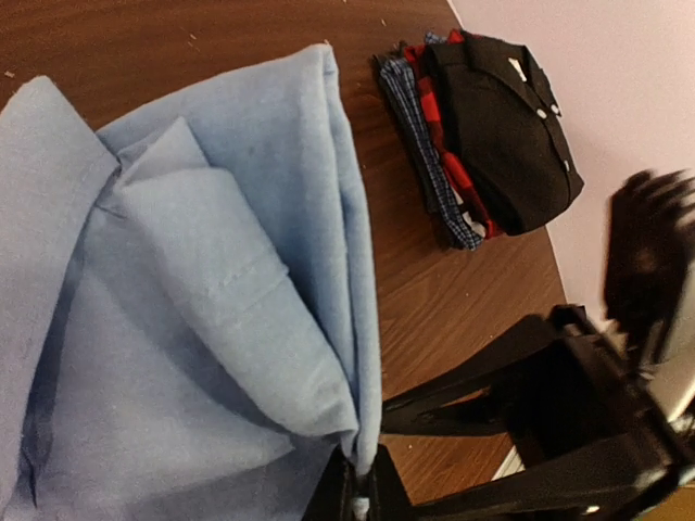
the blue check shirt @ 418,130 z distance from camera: 0.336 m
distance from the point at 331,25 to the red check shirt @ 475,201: 0.231 m
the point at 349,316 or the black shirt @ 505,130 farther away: The black shirt @ 505,130
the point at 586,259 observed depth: 0.592 m
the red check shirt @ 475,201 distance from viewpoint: 0.324 m
